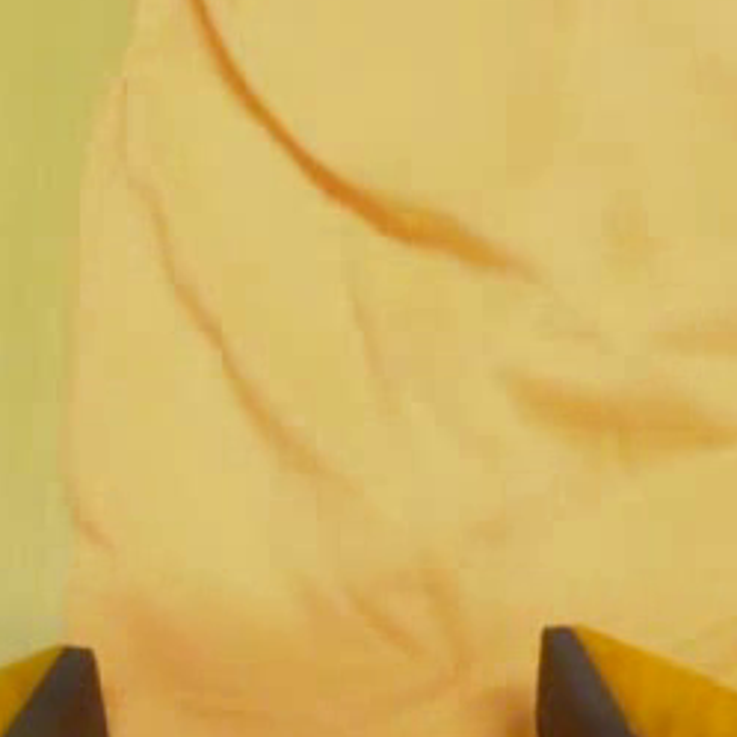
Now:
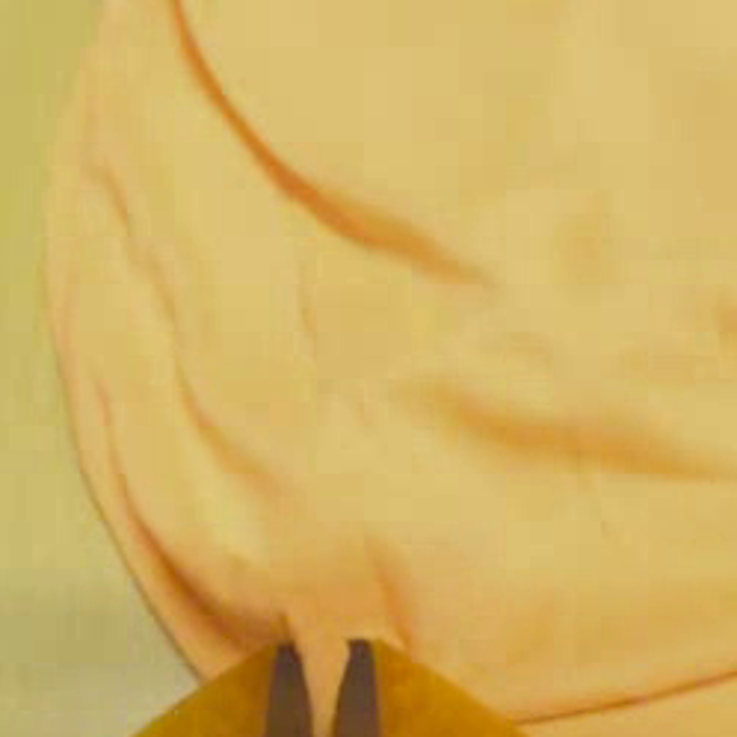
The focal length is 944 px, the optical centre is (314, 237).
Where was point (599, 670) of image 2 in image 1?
[671, 629]
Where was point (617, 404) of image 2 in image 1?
[663, 380]
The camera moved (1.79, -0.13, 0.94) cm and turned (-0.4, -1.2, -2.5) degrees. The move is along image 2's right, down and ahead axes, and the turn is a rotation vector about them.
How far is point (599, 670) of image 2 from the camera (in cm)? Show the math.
In image 1: (671, 629)
Lens distortion: too large to triangulate
Estimated depth ≈ 16.1 cm
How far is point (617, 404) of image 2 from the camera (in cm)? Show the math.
In image 1: (663, 380)
Lens distortion: too large to triangulate
Estimated depth ≈ 20.2 cm
